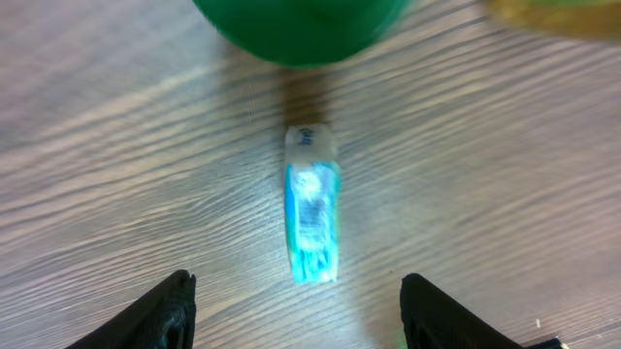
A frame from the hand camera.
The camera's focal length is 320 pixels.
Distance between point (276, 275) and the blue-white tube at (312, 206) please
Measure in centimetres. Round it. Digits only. 11
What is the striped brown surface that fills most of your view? A wood-grain tabletop or floor.
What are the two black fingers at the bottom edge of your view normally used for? They are normally used for gripping and picking up objects.
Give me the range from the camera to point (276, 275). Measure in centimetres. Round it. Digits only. 24
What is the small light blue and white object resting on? The small light blue and white object is resting on the brown wood-grain surface.
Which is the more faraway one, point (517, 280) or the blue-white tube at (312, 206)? point (517, 280)
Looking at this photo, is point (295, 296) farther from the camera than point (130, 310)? Yes
